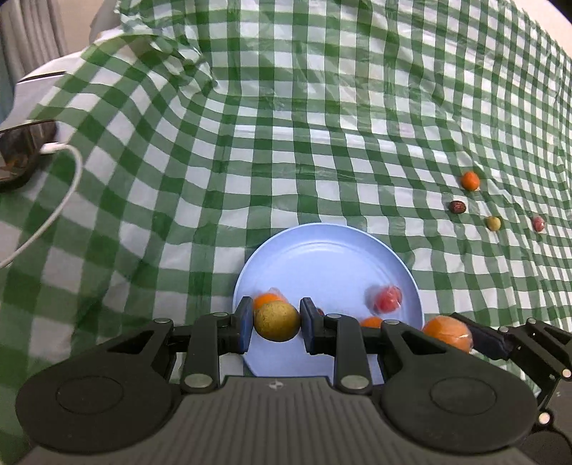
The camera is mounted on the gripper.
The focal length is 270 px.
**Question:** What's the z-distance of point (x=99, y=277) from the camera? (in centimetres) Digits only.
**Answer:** 17.9

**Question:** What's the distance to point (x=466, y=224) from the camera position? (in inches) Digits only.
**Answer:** 13.7

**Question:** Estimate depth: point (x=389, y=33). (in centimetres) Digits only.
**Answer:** 35.5

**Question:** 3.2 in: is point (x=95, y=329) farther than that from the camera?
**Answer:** yes

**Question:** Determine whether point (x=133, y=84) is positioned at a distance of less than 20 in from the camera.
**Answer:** yes

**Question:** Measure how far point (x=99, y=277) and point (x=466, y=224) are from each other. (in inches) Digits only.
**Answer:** 18.9

